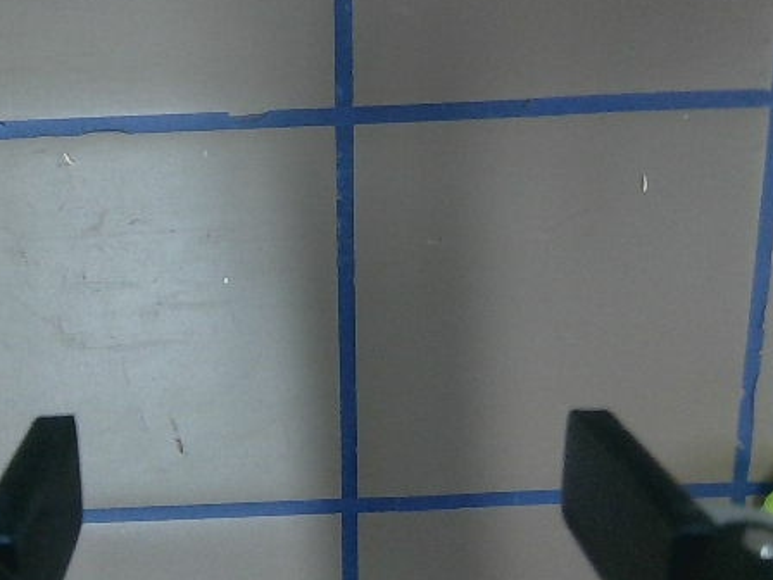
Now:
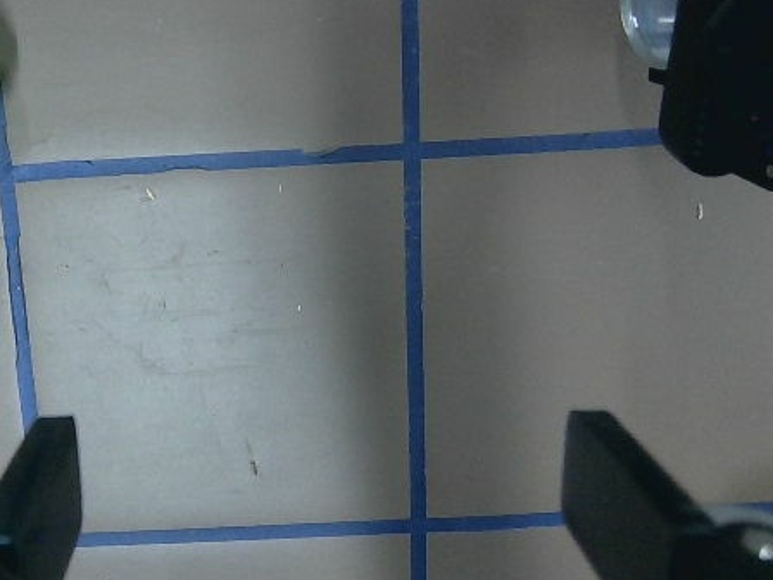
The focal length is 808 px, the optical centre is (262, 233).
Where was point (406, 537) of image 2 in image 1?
[337, 517]
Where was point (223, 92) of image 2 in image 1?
[144, 50]
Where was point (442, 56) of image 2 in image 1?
[377, 14]
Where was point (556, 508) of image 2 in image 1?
[491, 489]
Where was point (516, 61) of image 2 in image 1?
[455, 21]
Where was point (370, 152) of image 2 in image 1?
[300, 117]
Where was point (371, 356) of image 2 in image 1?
[302, 331]
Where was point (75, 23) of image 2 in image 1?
out of view
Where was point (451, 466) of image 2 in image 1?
[384, 445]
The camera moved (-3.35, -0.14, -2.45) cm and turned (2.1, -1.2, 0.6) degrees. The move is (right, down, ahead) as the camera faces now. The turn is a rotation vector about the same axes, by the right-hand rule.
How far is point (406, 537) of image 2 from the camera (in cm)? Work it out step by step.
In image 1: (337, 517)
Lens distortion: small
With the camera's turn undone = (337, 517) rotated by (-2.1, 1.2, -0.6) degrees = (358, 550)
Disparity in x = 358 - 406 = -48 px
Pixels from centre = 358 - 262 = 96 px
Depth = (focal length * move right - pixels from centre * move ahead) / disparity = (808 * (-3.35) - 96 * (-2.45)) / (-48) = (-2706.8 - (-235.2)) / (-48) = -2471.6 / (-48) = 51.5 cm
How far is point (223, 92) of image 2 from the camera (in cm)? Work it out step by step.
In image 1: (144, 50)
Lens distortion: small
With the camera's turn undone = (144, 50) rotated by (-2.1, 1.2, -0.6) degrees = (160, 83)
Disparity in x = 160 - 223 = -63 px
Pixels from centre = 160 - 262 = -102 px
Depth = (focal length * move right - pixels from centre * move ahead) / disparity = (808 * (-3.35) - (-102) * (-2.45)) / (-63) = (-2706.8 - 249.9) / (-63) = -2956.7 / (-63) = 46.9 cm
